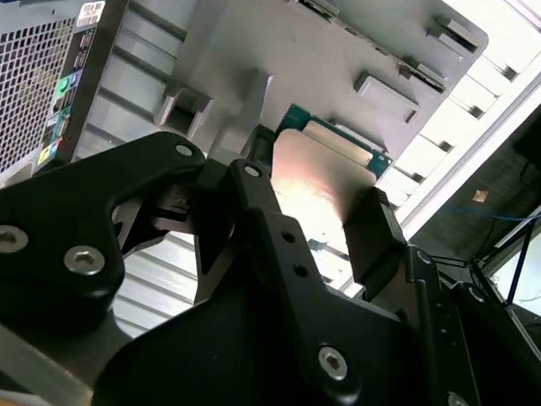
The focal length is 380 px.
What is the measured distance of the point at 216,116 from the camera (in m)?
0.35

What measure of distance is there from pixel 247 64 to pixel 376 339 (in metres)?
0.28

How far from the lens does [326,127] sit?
143mm

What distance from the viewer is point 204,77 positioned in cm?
33.0

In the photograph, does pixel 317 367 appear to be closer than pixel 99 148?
Yes

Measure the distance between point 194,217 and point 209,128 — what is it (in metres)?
0.26

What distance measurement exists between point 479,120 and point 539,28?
0.08 m

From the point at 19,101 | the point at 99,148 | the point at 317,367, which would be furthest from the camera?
the point at 99,148

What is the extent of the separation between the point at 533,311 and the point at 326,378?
1742 mm

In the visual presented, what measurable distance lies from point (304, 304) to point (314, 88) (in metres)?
0.28

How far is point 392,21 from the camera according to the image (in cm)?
30.0

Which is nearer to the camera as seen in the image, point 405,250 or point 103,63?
point 405,250

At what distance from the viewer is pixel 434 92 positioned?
0.31 metres

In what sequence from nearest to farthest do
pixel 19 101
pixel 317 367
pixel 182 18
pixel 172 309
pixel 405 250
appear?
pixel 317 367 → pixel 405 250 → pixel 19 101 → pixel 182 18 → pixel 172 309

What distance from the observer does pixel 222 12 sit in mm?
302

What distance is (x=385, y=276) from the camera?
0.12 m

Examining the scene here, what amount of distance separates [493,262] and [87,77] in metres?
1.41

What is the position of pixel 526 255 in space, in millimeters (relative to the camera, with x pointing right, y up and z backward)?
(802, -165, -1171)

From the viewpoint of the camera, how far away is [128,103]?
0.35m

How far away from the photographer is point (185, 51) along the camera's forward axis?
1.047ft

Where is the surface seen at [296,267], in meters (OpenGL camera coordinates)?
(0.005, -0.014, -0.081)

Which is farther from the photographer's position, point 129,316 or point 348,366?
point 129,316

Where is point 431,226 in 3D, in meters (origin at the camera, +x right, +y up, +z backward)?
(0.597, -0.088, -1.402)
